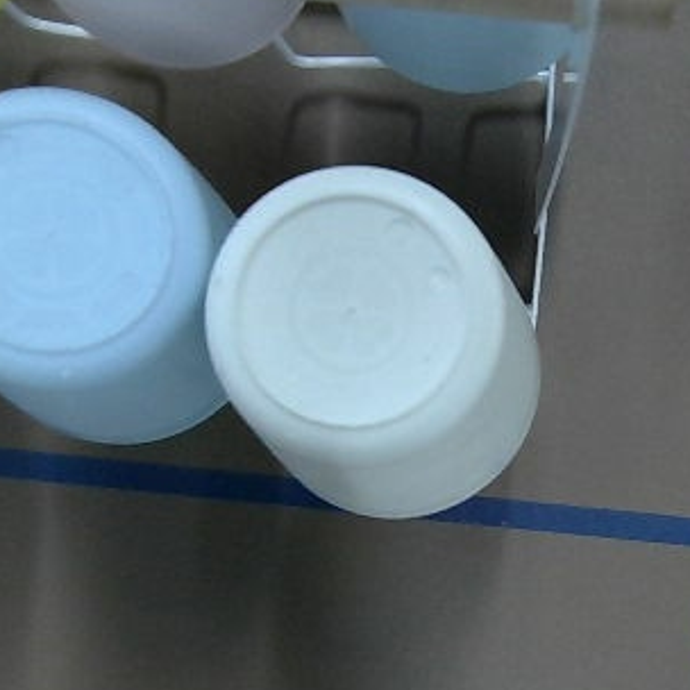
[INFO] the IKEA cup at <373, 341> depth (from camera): 19.9 cm.
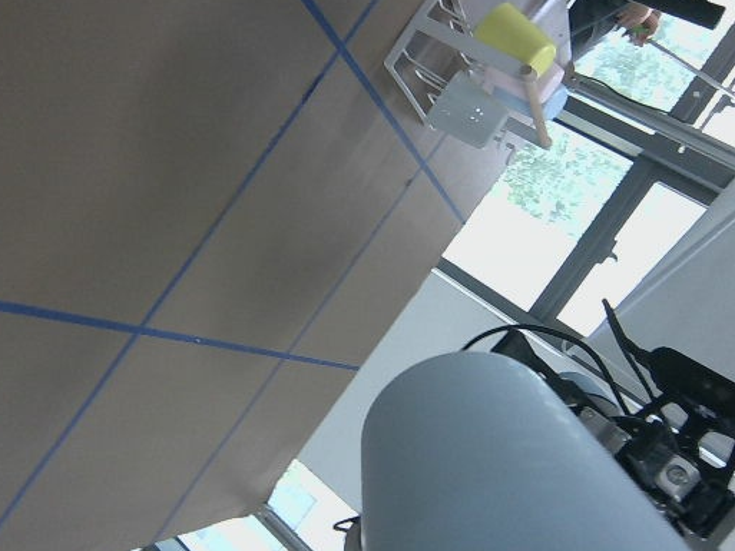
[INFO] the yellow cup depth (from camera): 80.2 cm.
